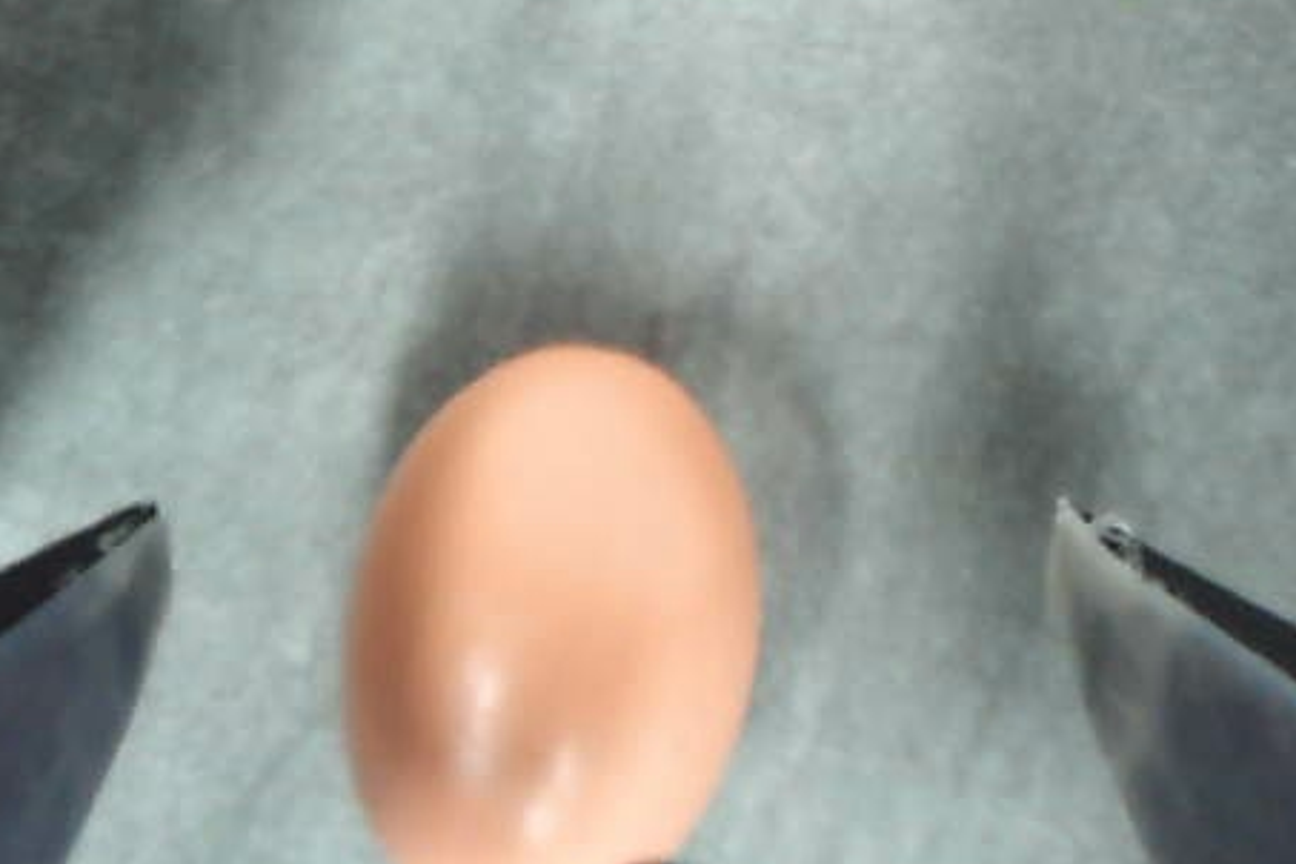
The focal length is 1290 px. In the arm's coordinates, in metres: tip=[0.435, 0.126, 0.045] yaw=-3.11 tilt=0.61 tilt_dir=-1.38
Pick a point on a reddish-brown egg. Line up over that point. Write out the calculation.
Reddish-brown egg: at (556, 639)
Spot straight below the gripper: (636, 539)
Error right in the picture ~ -0.006 m
Error up in the picture ~ -0.010 m
Picture right, in the arm's axes = (cos(yaw), sin(yaw)) = (cos(-3.11), sin(-3.11)) = (-1.000, -0.032)
Picture up, in the arm's axes = (-sin(yaw), cos(yaw)) = (0.032, -1.000)
Move = error right * picture right + error up * picture up = -0.006 * (-1.000, -0.032) + (-0.010) * (0.032, -1.000) = (0.006, 0.010) m
New position = tip + move = (0.435, 0.126) + (0.006, 0.010) = (0.441, 0.136) m
Length of the move = sqrt(0.006**2 + 0.010**2) = 0.012 m
Lined up to begin with (within 0.02 m)? 0.012 < 0.02, so yes
